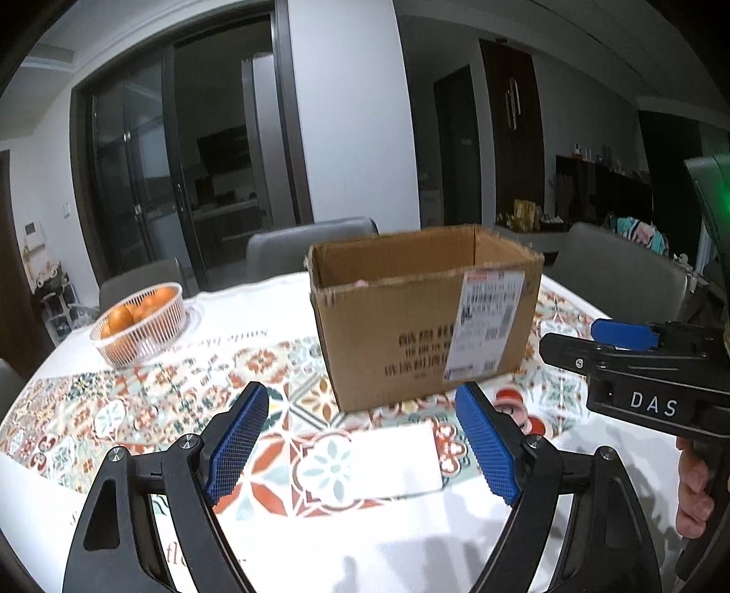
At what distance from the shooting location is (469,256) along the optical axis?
0.378 meters

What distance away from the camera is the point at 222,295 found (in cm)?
64.1

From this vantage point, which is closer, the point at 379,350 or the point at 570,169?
the point at 379,350

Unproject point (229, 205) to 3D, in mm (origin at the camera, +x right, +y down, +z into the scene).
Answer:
(-1599, -1275, 2967)

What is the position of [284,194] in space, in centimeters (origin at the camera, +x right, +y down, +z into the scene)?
(-43.4, -64.6, 143.4)

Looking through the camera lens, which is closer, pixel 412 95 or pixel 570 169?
pixel 570 169

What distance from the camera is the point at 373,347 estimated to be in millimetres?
250

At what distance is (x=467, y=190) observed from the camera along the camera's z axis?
280.0cm

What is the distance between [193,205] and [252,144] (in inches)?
94.19

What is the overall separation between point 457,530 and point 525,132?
3.000 meters

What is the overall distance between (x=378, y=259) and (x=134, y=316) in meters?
0.536

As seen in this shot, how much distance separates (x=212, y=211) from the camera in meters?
2.942

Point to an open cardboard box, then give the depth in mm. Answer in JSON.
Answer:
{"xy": [424, 314], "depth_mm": 242}

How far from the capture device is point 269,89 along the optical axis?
1.144 m

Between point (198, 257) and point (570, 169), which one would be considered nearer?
point (198, 257)

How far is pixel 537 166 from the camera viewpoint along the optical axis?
2129 mm

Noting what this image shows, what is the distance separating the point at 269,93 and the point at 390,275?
1506 millimetres

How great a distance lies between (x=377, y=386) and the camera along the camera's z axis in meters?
0.276
